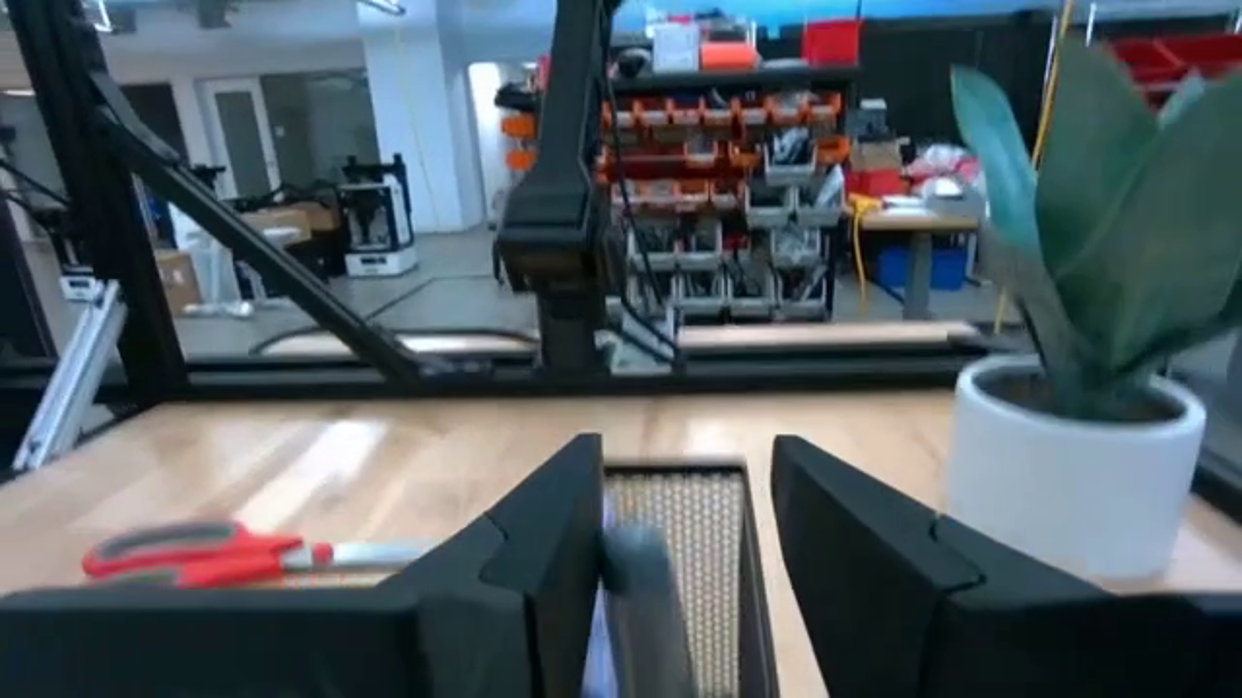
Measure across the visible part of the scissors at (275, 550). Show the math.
Physical size ≈ 14.5 cm
Edges: (84, 561), (396, 544)
Apparent size = sqrt((396 - 84)^2 + (561 - 544)^2) = 312 px
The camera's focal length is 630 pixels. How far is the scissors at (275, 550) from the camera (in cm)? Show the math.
Depth = focal length * physical size / apparent size = 630 * 14.5 / 312 = 29.3 cm
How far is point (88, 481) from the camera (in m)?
0.399
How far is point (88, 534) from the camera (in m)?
0.343
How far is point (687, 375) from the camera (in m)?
0.483
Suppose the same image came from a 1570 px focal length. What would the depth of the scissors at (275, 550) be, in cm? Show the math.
Depth = focal length * physical size / apparent size = 1570 * 14.5 / 312 = 73.0 cm
